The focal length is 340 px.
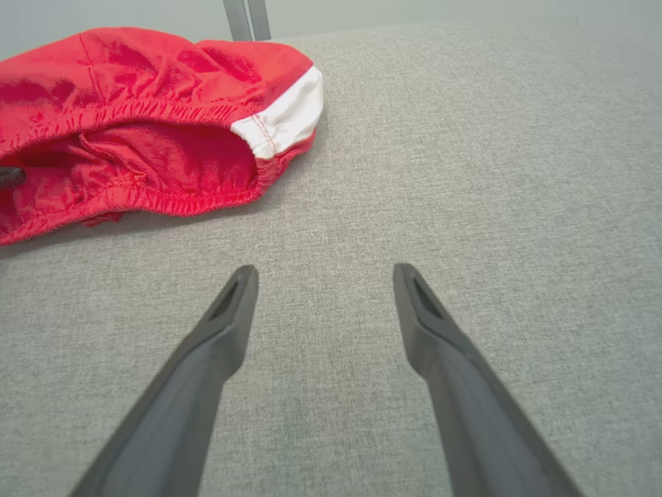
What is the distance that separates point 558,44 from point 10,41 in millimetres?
902

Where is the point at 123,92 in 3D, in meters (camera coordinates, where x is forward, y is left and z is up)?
(0.193, 0.123, 0.093)

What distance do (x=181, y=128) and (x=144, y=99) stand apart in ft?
0.09

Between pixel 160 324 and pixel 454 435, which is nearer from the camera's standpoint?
pixel 454 435

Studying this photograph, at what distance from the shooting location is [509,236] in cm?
18.4

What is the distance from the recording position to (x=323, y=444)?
13.7 centimetres

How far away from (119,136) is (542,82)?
0.31m

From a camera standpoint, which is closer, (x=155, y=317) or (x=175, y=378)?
(x=175, y=378)

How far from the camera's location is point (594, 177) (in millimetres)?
206

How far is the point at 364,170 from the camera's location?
0.21m

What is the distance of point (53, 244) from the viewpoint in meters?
0.19

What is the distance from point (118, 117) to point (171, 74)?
44 millimetres

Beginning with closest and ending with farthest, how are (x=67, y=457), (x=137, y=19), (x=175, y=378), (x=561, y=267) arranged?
(x=175, y=378), (x=67, y=457), (x=561, y=267), (x=137, y=19)

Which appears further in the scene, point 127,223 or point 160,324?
point 127,223

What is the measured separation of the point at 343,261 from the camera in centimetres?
17.7

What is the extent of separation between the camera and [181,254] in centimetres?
18.2

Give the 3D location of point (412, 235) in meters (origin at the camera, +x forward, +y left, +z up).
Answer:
(0.185, -0.043, 0.007)

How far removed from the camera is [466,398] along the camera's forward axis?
69 mm

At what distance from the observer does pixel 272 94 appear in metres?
0.19

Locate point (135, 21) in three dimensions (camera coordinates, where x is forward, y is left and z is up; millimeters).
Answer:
(603, 366, 427)

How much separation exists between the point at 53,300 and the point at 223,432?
0.12m

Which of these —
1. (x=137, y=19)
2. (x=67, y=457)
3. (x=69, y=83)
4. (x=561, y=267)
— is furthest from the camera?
(x=137, y=19)
